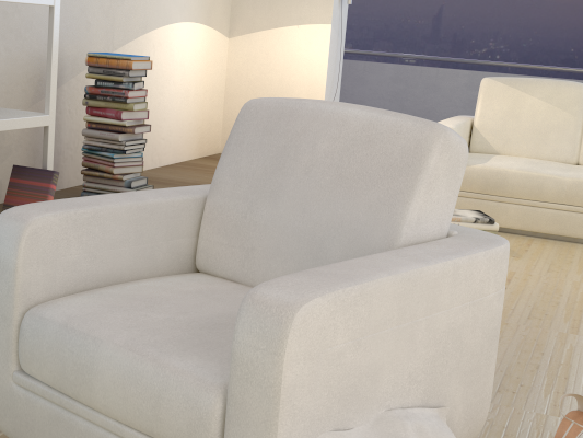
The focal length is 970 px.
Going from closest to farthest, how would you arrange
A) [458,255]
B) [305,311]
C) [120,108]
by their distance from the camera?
[305,311]
[458,255]
[120,108]

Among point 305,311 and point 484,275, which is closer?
point 305,311

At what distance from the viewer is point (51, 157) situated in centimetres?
381

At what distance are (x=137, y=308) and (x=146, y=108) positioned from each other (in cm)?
252

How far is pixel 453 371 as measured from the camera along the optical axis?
86.2 inches

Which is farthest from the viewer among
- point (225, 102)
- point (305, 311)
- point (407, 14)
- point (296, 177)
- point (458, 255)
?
point (407, 14)

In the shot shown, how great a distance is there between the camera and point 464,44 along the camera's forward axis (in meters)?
13.8

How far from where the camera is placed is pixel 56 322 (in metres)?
2.11

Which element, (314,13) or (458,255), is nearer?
(458,255)

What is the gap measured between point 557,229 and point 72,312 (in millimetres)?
3836

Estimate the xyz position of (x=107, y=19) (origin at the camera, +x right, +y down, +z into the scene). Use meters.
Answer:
(-0.95, -1.03, 4.95)

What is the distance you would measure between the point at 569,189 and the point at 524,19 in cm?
929

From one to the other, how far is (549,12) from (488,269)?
12.8 meters

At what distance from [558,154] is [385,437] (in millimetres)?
4282

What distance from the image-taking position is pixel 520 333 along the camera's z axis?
363 cm

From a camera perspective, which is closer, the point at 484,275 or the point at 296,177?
the point at 484,275

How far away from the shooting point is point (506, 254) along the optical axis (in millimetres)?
2325

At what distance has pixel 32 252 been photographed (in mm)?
2186

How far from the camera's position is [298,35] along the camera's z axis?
6332 millimetres

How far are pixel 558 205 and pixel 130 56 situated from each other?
2521mm

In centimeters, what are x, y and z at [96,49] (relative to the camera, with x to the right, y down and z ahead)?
(-100, -87, 490)

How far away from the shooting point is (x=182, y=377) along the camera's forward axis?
1.87m

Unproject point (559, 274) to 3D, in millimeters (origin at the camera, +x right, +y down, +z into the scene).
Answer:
(1255, 258, 4647)
